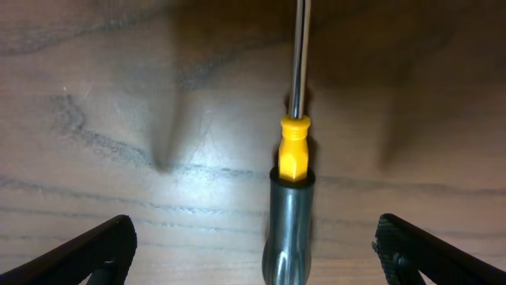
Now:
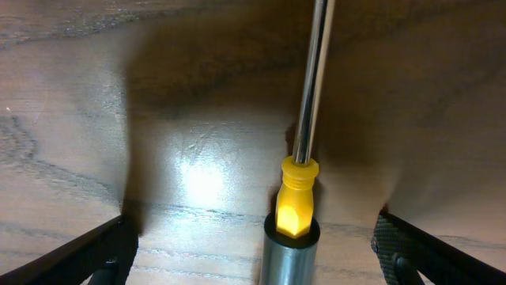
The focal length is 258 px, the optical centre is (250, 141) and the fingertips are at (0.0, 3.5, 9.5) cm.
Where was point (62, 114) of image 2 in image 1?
[106, 91]
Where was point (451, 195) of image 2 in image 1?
[427, 146]
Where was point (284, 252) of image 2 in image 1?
[286, 193]
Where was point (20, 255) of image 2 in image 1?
[68, 216]
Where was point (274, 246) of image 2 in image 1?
[278, 189]
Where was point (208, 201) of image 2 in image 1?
[222, 160]
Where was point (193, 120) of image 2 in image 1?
[208, 91]
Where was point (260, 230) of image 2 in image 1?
[266, 186]
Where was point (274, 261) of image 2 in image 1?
[279, 203]
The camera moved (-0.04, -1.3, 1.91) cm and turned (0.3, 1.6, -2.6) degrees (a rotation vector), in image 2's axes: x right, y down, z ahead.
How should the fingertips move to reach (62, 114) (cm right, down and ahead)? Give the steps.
Match in image 1: (106, 91)
Lens distortion: small
Corrected for the turn = (106, 91) rotated by (-0.3, -1.6, 2.6) degrees = (99, 85)
Disparity in x = 99 - 62 = 37 px
Pixels from centre = 99 - 250 = -151 px
Depth = (focal length * move right - pixels from centre * move ahead) / disparity = (258 * (-0.04) - (-151) * 1.91) / 37 = (-10.32 - (-288.41)) / 37 = 278.09 / 37 = 7.5 cm
Right of the camera = (x - centre x) * depth / focal length = (62 - 250) * 7.5 / 258 = -5.5 cm
Down from the camera = (y - centre y) * depth / focal length = (114 - 141) * 7.5 / 258 = -0.8 cm
Offset = (right, down, depth) - fingertips = (-5.5, -0.8, 7.5) - (0.0, 3.5, 9.5) = (-5.5, -4.3, -2.0) cm
Between the fingers? no
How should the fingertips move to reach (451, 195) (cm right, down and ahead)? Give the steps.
Match in image 1: (427, 146)
Lens distortion: small
Corrected for the turn = (427, 146) rotated by (-0.3, -1.6, 2.6) degrees = (416, 155)
Disparity in y = 155 - 195 = -40 px
Pixels from centre = 155 - 141 = 14 px
Depth = (focal length * move down - pixels from centre * move ahead) / disparity = (258 * (-1.3) - 14 * 1.91) / (-40) = (-335.4 - 26.74) / (-40) = -362.14 / (-40) = 9.1 cm
Right of the camera = (x - centre x) * depth / focal length = (451 - 250) * 9.1 / 258 = 7.1 cm
Down from the camera = (y - centre y) * depth / focal length = (195 - 141) * 9.1 / 258 = 1.9 cm
Offset = (right, down, depth) - fingertips = (7.1, 1.9, 9.1) - (0.0, 3.5, 9.5) = (7.1, -1.6, -0.4) cm
Between the fingers? no
